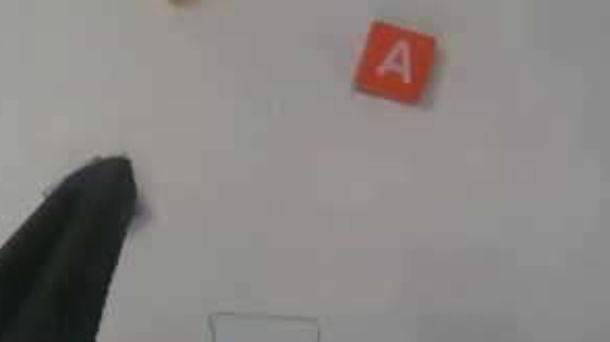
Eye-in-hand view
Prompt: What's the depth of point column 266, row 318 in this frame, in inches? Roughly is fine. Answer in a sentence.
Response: In this image, the depth of point column 266, row 318 is roughly 12 inches.

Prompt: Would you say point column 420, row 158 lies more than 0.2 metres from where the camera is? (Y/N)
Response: Y

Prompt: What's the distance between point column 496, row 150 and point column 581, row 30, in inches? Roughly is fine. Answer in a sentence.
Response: The Euclidean distance from point column 496, row 150 to point column 581, row 30 measures 3 inches.

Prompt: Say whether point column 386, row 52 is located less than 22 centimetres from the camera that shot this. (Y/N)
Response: N

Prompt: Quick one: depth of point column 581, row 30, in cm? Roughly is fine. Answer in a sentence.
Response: Point column 581, row 30 sits 32 centimetres from the camera.

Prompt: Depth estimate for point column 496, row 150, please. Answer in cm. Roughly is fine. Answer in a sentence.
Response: Point column 496, row 150 is at a depth of 31 centimetres.

